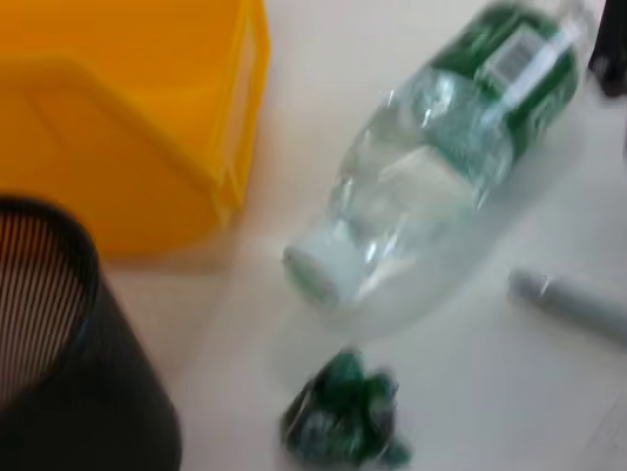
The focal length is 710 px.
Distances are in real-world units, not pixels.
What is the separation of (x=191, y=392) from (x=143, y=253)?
7.7cm

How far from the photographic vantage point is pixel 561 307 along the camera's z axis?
28.7cm

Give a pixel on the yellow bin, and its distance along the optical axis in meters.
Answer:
(100, 89), 0.243 meters

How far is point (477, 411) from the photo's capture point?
270 millimetres

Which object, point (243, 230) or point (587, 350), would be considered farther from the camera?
point (243, 230)

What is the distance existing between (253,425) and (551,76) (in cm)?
19.3

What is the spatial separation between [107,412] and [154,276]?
11.7 cm

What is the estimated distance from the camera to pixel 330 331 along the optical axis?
298mm

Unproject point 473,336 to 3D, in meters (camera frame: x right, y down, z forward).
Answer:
(0.065, 0.041, 0.289)

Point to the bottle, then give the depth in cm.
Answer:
[451, 148], 28.9 cm

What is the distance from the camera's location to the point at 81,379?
195 millimetres

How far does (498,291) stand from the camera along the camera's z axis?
0.986 feet

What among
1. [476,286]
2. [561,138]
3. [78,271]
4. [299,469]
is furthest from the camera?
[561,138]

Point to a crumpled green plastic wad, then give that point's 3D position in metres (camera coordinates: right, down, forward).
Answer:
[339, 418], at (0.009, 0.064, 0.247)

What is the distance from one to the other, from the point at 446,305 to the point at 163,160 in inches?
5.09

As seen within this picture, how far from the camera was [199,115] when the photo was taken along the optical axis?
1.262 ft

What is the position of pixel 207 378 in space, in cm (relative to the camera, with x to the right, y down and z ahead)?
(-4.3, 5.8, 29.1)

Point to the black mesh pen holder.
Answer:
(28,360)

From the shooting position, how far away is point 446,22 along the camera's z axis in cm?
41.3

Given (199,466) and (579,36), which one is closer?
(199,466)

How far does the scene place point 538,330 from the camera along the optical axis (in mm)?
287
